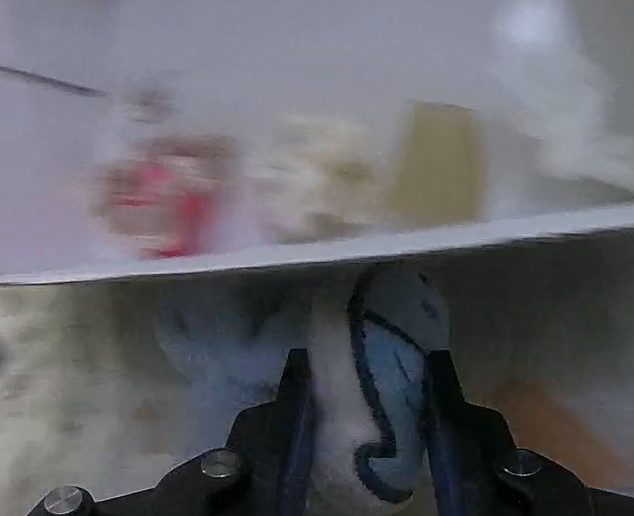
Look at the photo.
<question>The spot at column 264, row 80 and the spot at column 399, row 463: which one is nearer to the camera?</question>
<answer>The spot at column 264, row 80 and the spot at column 399, row 463 differ in depth, and the closer of them is the spot at column 399, row 463.</answer>
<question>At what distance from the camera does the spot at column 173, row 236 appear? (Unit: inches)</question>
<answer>The scene depth at the spot at column 173, row 236 is 9 inches.</answer>
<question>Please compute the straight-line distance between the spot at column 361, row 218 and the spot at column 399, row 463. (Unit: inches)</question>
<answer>The vector from the spot at column 361, row 218 to the spot at column 399, row 463 has a length of 4 inches.</answer>
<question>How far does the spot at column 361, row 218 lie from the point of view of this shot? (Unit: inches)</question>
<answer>The z-distance from the camera to the spot at column 361, row 218 is 8 inches.</answer>
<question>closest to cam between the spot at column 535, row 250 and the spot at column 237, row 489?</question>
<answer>Of the spot at column 535, row 250 and the spot at column 237, row 489, the camera is closer to the spot at column 237, row 489.</answer>
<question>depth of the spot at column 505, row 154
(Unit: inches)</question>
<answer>The scene depth at the spot at column 505, row 154 is 7 inches.</answer>
